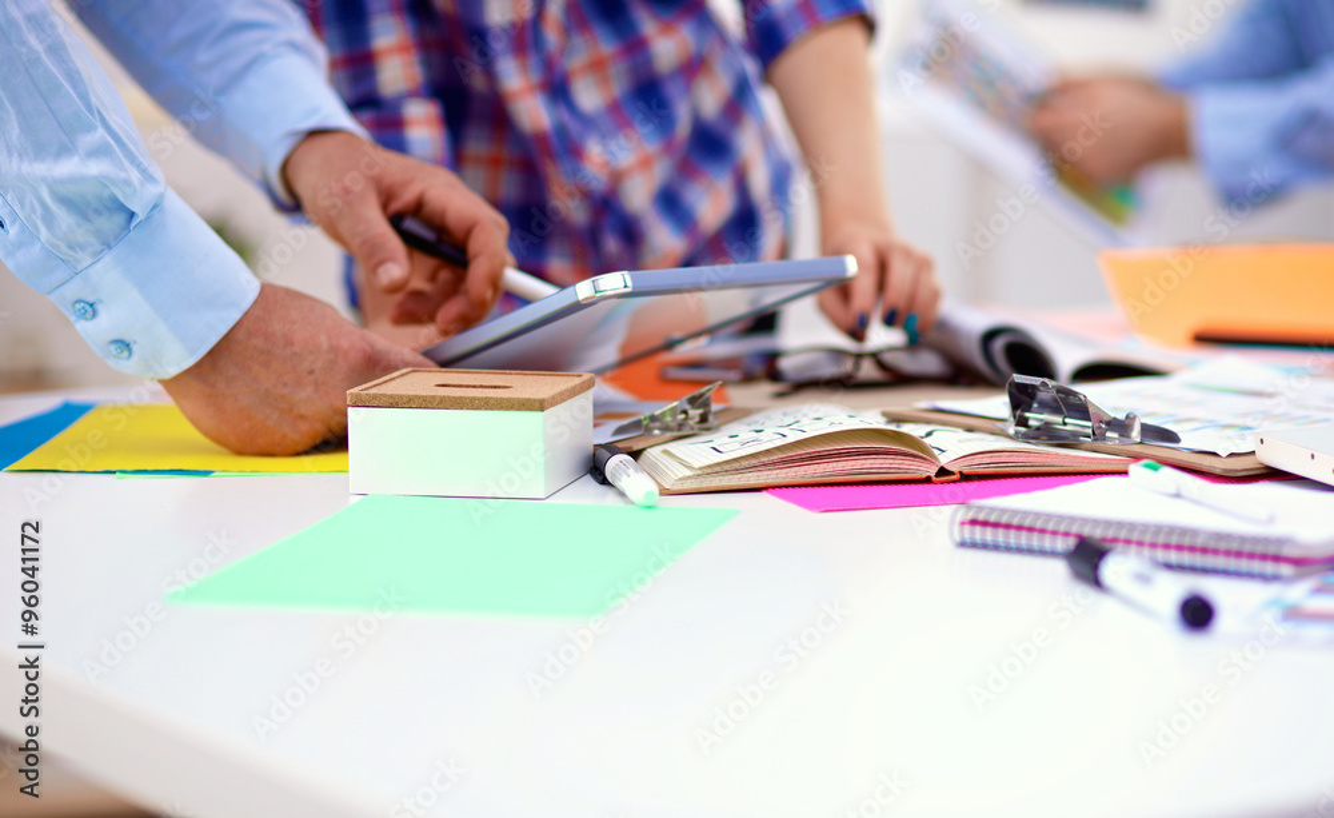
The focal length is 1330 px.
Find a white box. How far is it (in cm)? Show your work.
Location: (470, 434)
Edge pixels: (347, 437), (590, 429)
Size in pixels = sqrt((590 - 347)^2 + (437 - 429)^2) = 243 px
True size: about 11.8 cm
Depth = focal length * true size / size in pixels = 1330 * 11.8 / 243 = 64.6 cm
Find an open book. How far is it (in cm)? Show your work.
Location: (847, 451)
Edge pixels: (639, 459), (1127, 459)
Size in pixels = 1127 - 639 = 488 px
True size: about 24.3 cm
Depth = focal length * true size / size in pixels = 1330 * 24.3 / 488 = 66.2 cm
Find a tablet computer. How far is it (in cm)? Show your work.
Location: (635, 312)
Edge pixels: (427, 356), (855, 264)
Size in pixels = sqrt((855 - 427)^2 + (356 - 264)^2) = 438 px
True size: about 25.0 cm
Depth = focal length * true size / size in pixels = 1330 * 25.0 / 438 = 75.9 cm
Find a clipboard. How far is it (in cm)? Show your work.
Location: (1123, 450)
Edge pixels: (883, 410), (1275, 471)
Size in pixels = sqrt((1275 - 883)^2 + (471 - 410)^2) = 397 px
True size: about 19.6 cm
Depth = focal length * true size / size in pixels = 1330 * 19.6 / 397 = 65.7 cm
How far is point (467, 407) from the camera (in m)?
0.636
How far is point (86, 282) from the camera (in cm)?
66.1
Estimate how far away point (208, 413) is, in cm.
70.8
